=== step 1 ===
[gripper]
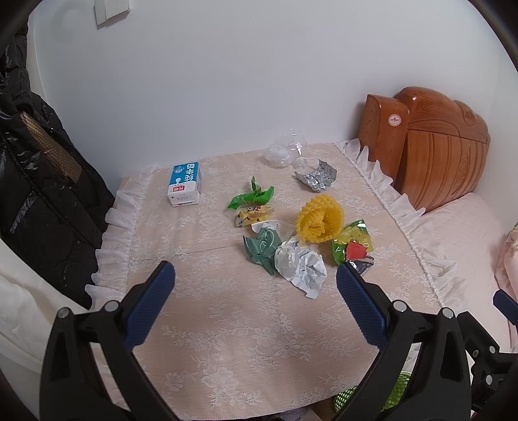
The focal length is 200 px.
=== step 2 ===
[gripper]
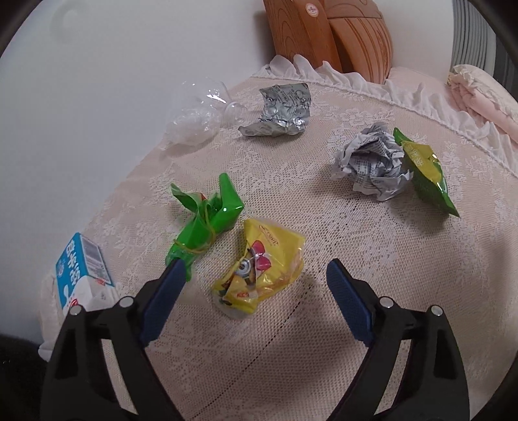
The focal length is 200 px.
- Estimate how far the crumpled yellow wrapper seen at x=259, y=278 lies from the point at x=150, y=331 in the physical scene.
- 2.6 inches
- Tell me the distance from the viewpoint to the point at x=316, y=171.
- 7.1 inches
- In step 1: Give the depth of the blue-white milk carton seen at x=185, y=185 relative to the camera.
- 15.8 inches
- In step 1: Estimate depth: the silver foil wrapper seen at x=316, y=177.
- 18.3 inches
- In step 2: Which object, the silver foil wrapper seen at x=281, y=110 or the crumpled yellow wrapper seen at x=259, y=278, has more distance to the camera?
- the silver foil wrapper
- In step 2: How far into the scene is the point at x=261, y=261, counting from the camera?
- 4.5 inches
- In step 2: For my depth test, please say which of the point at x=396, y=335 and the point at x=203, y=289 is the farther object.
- the point at x=203, y=289
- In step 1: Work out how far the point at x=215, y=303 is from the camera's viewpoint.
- 11.0 inches
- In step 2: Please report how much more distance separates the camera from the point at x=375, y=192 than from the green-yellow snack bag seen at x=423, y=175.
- 1.3 inches
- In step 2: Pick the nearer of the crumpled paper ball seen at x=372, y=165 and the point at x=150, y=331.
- the point at x=150, y=331
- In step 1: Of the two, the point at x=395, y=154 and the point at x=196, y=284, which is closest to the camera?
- the point at x=196, y=284
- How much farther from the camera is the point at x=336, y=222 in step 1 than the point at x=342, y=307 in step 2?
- 7.8 inches
